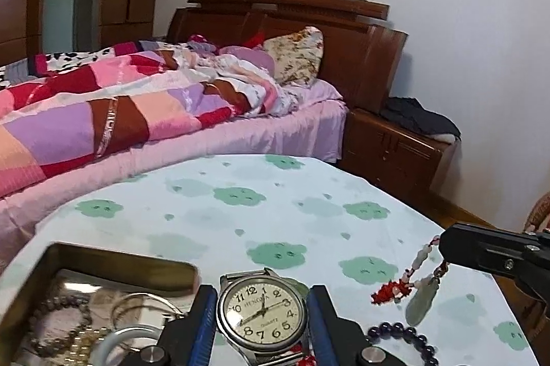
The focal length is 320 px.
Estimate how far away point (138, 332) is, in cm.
21.4
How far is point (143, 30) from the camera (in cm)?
286.0
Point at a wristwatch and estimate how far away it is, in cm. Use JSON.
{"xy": [261, 313], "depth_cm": 11.2}
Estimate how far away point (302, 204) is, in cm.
43.6
